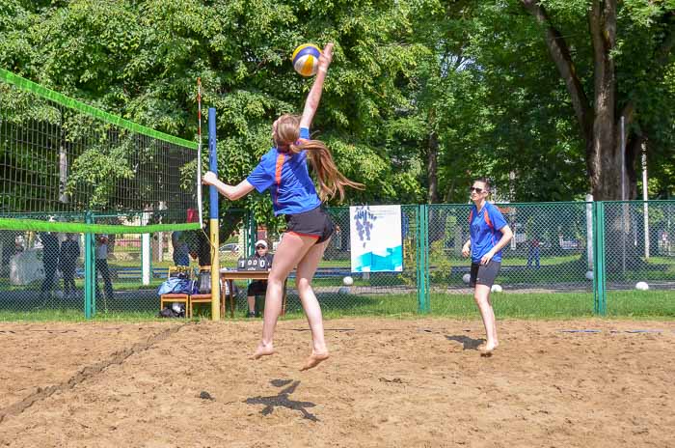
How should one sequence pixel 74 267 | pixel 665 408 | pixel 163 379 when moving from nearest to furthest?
pixel 665 408, pixel 163 379, pixel 74 267

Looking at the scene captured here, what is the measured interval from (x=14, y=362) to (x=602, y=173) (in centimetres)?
1680

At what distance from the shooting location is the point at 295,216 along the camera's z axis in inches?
217

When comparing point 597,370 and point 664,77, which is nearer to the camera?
point 597,370

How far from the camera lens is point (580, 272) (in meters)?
14.9

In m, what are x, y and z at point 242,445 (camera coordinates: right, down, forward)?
(-0.63, 1.48, 5.03)

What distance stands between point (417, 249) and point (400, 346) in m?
4.41

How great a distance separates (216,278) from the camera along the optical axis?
1208 cm

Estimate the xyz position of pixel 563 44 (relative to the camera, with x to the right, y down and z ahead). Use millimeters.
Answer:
(6361, -5032, 21203)

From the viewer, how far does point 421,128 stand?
3020 cm

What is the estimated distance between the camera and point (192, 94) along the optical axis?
511 inches

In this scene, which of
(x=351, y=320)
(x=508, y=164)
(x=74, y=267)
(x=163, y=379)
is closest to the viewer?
(x=163, y=379)

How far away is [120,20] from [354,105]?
4.46 metres

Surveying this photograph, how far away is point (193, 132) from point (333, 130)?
8.33ft

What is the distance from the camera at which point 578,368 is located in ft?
24.8

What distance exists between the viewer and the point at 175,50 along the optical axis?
41.9ft

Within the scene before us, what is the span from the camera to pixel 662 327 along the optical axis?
35.7ft

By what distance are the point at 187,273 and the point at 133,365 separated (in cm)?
623

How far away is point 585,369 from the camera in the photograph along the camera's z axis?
7.52 metres

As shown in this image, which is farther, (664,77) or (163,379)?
(664,77)

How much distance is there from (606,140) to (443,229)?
8.56m

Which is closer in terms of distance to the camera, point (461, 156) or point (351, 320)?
point (351, 320)

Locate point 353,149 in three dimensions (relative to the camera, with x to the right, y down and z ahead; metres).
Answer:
(0.29, -1.34, 13.52)
